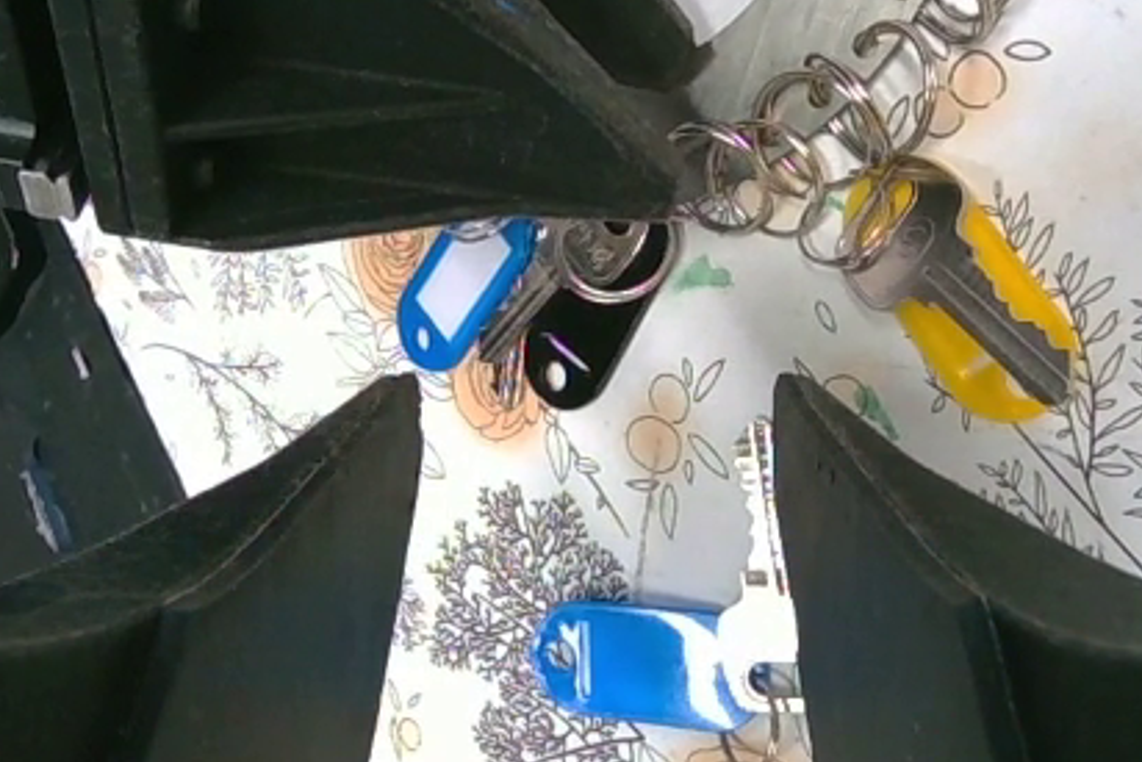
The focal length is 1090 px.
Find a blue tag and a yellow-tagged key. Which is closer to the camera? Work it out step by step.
Blue tag: at (611, 660), depth ≈ 21.2 cm
Yellow-tagged key: at (999, 342), depth ≈ 17.0 cm
Comparison: 17.0 < 21.2
Answer: yellow-tagged key
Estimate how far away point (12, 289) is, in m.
0.363
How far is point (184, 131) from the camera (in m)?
0.143
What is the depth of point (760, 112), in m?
0.201
